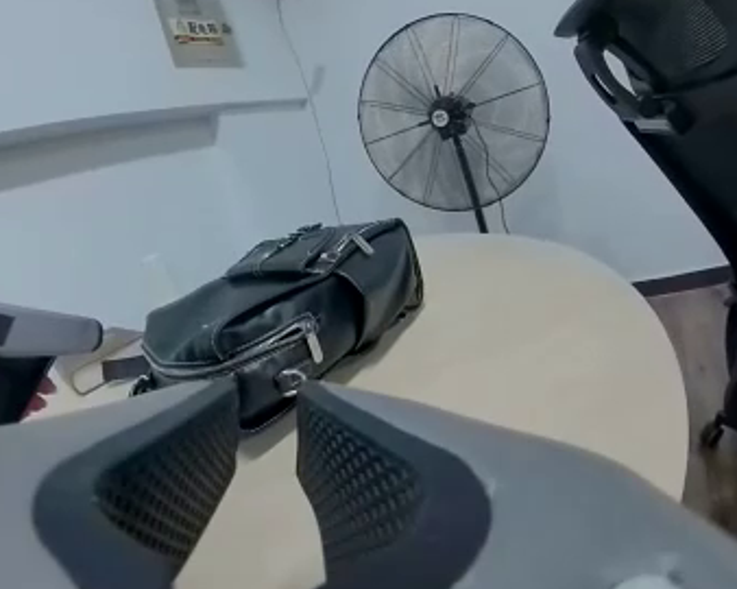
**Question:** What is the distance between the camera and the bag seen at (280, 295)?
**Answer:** Estimated at 11.5in.

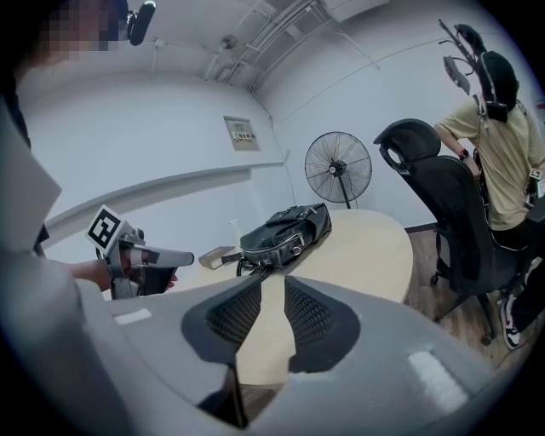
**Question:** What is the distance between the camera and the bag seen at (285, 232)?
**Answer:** Estimated at 14.1in.

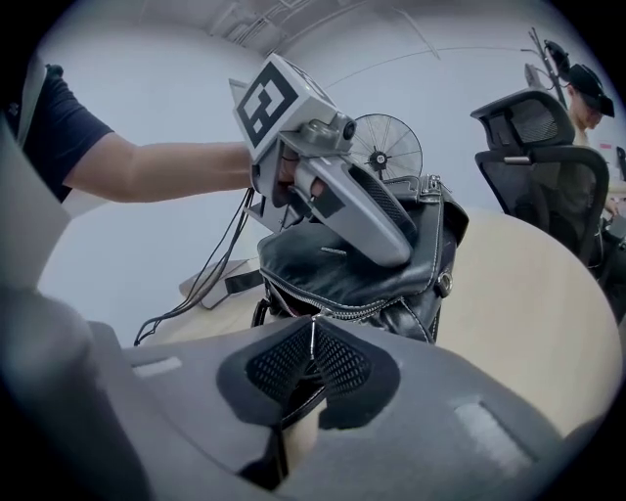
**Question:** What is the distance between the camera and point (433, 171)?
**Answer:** Estimated at 42.2in.

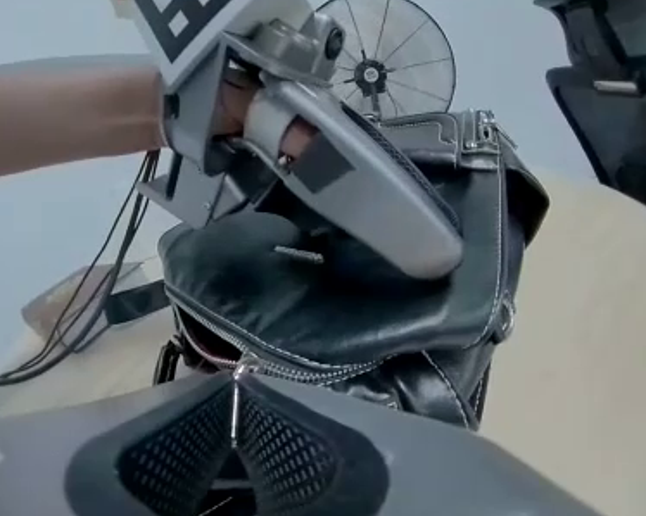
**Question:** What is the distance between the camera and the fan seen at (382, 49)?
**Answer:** Estimated at 39.4in.

